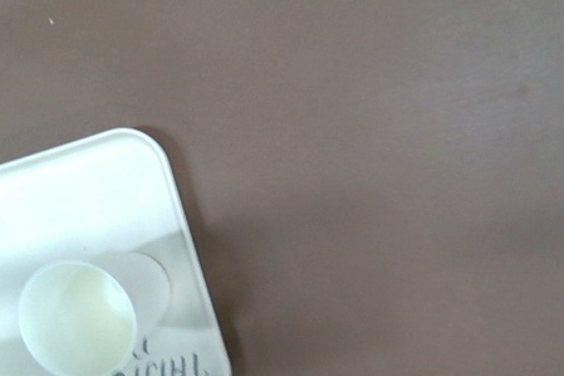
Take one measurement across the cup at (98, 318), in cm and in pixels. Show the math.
Physical span ~ 9.2 cm
Endpoints: (21, 330), (165, 308)
Span in the image = sqrt((165 - 21)**2 + (330 - 308)**2) = 146 px
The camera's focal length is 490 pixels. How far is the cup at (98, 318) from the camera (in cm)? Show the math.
Depth = focal length * physical span / span in the image = 490 * 9.2 / 146 = 30.9 cm
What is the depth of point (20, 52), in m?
0.355
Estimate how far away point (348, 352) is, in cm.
36.2
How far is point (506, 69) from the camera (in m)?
0.320
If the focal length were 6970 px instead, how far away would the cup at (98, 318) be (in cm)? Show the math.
Depth = focal length * physical span / span in the image = 6970 * 9.2 / 146 = 439.2 cm
